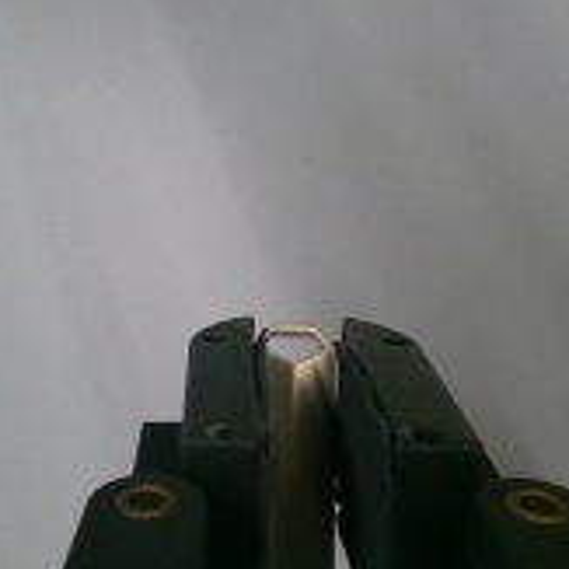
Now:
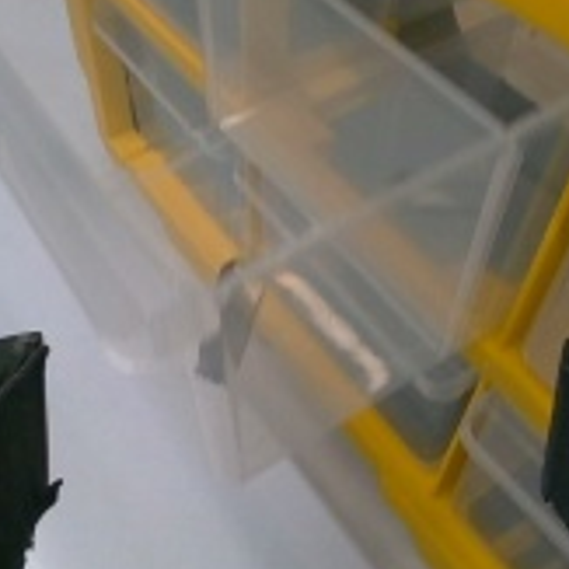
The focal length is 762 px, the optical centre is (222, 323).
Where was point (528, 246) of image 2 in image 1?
out of view
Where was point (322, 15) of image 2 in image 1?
out of view
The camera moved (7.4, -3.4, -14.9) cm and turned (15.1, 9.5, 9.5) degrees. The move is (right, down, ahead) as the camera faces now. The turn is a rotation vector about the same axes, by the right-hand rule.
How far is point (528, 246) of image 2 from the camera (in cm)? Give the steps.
Same point in image 1: out of view, so can't triangulate
Depth ~ 16.3 cm
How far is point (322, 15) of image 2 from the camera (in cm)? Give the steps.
Same point in image 1: out of view, so can't triangulate
Depth ~ 16.7 cm
